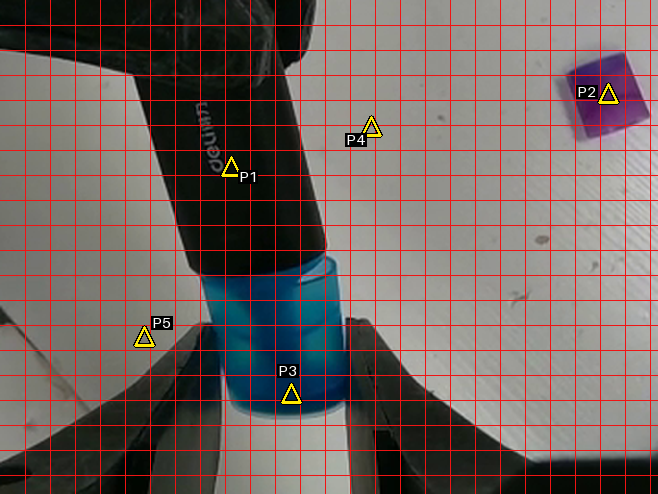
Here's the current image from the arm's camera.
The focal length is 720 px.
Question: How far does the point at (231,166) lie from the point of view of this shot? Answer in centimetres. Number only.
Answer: 12.0

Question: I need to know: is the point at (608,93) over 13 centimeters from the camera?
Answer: Yes

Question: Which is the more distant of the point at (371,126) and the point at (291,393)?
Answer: point at (371,126)

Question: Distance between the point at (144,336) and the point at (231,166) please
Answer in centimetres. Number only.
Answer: 23.9

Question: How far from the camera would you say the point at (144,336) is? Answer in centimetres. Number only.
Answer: 34.0

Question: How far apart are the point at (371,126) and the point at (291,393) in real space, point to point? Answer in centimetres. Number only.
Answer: 21.2

